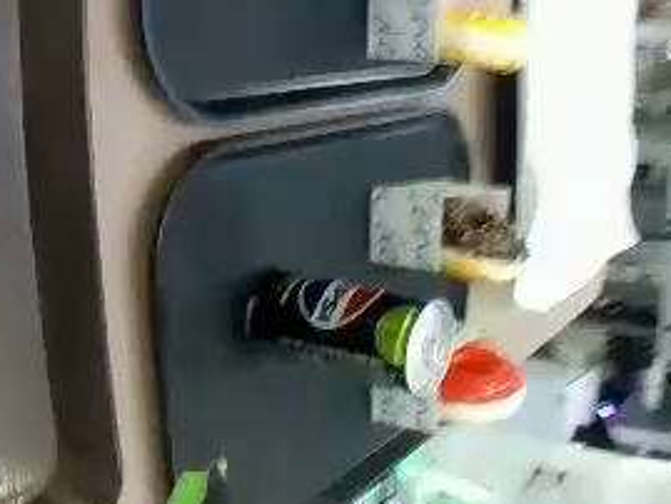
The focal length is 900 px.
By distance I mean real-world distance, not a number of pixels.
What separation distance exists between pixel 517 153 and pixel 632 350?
6.563 ft

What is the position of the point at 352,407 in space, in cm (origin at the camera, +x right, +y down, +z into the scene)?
(1.1, 11.0, 63.2)

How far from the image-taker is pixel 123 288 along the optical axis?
17.30 inches

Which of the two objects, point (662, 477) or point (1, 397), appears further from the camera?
point (662, 477)

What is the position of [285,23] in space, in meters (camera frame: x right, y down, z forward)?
(-0.031, -0.132, 0.512)

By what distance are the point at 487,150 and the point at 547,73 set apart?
8.6 centimetres

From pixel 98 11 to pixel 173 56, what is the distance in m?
0.053

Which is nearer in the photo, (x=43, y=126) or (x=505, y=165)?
(x=43, y=126)

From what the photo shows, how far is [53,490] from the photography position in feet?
1.342

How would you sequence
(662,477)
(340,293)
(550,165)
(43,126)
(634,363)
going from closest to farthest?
(43,126) < (340,293) < (550,165) < (662,477) < (634,363)

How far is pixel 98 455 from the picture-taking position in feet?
1.381

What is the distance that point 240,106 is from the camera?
49.4cm

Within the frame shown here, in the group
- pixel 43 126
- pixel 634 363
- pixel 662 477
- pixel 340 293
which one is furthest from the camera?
pixel 634 363

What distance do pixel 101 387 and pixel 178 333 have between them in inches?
2.66

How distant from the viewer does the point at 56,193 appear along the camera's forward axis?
0.386m

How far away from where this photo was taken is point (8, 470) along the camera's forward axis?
15.22 inches

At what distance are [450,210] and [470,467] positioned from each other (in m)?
0.545

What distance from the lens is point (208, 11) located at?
461 millimetres

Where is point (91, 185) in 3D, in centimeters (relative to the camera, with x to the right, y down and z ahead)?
(-10.7, -2.8, 38.4)

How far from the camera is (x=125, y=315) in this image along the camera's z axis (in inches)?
17.47

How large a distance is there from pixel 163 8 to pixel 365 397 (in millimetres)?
326

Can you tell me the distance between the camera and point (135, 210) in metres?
0.441

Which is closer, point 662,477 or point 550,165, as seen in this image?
point 550,165
